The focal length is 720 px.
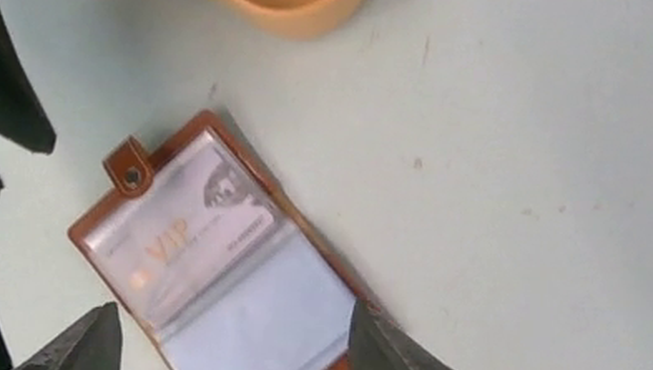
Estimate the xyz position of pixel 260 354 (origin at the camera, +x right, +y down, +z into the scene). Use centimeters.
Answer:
(-3.5, 8.7, 36.2)

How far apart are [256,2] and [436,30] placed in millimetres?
95

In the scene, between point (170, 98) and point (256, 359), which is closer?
point (256, 359)

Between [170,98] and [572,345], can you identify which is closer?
[572,345]

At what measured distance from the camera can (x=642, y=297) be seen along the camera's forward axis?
0.347 metres

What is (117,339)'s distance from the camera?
0.470 ft

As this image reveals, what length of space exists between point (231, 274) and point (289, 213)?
0.044 meters

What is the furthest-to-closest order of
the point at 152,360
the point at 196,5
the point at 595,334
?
the point at 196,5 > the point at 152,360 > the point at 595,334

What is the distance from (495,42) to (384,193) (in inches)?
3.64

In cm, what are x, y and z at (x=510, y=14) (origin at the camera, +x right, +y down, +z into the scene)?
(8.9, -8.4, 37.5)

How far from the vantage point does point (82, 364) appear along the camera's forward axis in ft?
0.352

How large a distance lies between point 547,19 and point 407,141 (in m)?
0.089

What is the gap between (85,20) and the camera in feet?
1.325

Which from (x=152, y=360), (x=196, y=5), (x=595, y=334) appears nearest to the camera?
(x=595, y=334)

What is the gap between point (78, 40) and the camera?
1.321 ft

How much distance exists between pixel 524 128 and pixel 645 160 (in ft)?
0.184

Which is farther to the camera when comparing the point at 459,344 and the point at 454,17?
the point at 454,17

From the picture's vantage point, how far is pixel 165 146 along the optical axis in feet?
1.240

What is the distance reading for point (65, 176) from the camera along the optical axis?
0.392m

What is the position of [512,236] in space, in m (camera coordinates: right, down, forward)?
(0.088, 0.025, 0.358)

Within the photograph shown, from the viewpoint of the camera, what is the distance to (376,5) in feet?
1.259

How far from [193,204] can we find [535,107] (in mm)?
177

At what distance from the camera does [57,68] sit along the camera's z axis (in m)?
0.402
